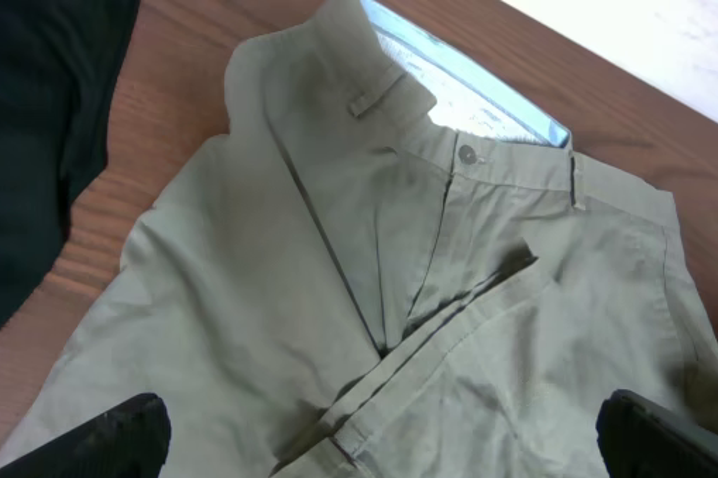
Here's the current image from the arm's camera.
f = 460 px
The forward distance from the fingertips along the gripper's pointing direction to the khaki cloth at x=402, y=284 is 21 centimeters.
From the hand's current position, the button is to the right.
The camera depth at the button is 35 centimeters.
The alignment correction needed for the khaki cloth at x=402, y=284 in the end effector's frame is 1 centimeter to the right and 9 centimeters down.
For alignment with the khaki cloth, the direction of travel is right.
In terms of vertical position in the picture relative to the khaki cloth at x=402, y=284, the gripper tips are further down.
